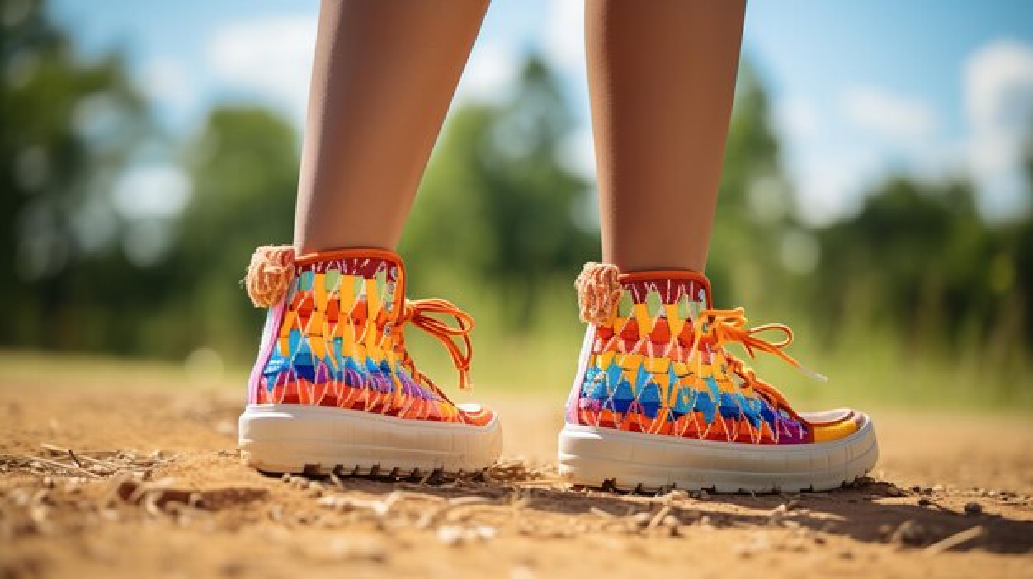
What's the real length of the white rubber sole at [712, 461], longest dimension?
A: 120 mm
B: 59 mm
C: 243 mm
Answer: C
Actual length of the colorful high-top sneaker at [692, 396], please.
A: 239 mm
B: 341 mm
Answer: A
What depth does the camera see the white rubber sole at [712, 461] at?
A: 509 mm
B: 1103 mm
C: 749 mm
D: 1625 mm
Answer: B
